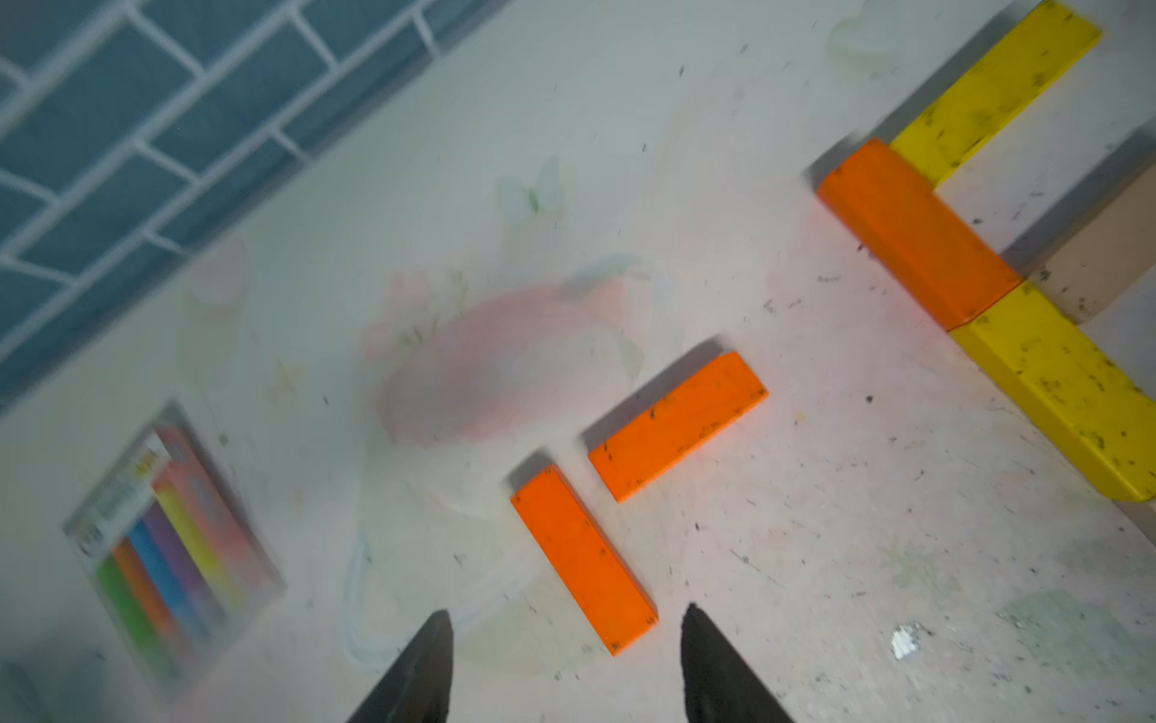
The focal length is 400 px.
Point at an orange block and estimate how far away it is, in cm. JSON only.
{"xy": [881, 197], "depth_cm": 18.9}
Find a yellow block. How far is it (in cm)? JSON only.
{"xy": [969, 129], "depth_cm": 18.5}
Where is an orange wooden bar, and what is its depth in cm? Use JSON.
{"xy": [724, 390], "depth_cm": 19.8}
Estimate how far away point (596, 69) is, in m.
0.245
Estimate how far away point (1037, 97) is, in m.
0.181
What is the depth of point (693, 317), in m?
0.218
